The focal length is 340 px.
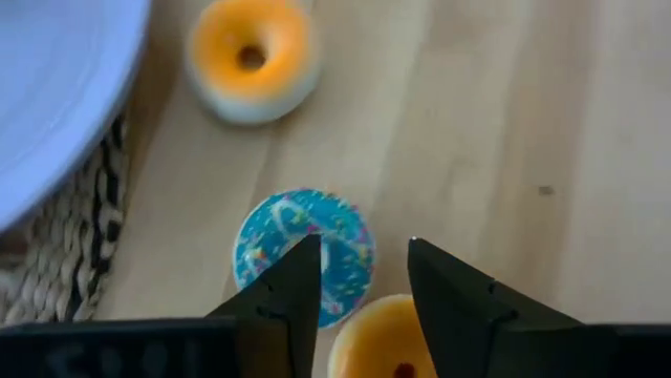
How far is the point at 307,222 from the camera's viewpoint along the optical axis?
114 mm

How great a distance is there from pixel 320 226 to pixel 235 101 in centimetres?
5.7

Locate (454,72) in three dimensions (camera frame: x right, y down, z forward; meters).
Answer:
(0.049, -0.051, 0.143)

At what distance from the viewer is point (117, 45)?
0.122 m

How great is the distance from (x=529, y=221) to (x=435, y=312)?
0.077 m

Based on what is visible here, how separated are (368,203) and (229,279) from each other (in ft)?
0.200

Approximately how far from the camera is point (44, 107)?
12.3 cm

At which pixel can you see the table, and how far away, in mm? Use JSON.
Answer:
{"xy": [545, 158], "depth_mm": 141}

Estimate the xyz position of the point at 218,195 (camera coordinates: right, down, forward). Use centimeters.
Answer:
(-4.7, 0.1, 13.2)

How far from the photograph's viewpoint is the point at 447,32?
145 mm

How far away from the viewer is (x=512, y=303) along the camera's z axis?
66 millimetres

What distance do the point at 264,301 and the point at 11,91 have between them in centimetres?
13.4

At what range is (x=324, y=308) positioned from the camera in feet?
0.370

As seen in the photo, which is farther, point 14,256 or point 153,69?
point 153,69

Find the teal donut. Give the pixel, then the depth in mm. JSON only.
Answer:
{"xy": [347, 250], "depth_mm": 114}

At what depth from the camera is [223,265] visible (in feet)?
0.423

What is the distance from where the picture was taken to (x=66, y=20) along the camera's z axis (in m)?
0.128

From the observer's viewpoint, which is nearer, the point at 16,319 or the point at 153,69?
the point at 16,319
